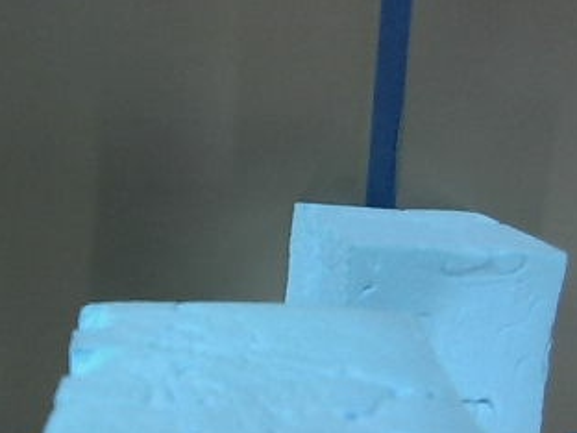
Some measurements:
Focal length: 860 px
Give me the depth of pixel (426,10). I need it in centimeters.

27.3

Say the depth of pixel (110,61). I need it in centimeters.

25.9

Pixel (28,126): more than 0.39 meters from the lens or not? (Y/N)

N

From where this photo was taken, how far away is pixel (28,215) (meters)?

0.263

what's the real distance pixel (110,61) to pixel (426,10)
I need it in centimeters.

10.0

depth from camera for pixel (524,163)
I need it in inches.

11.4

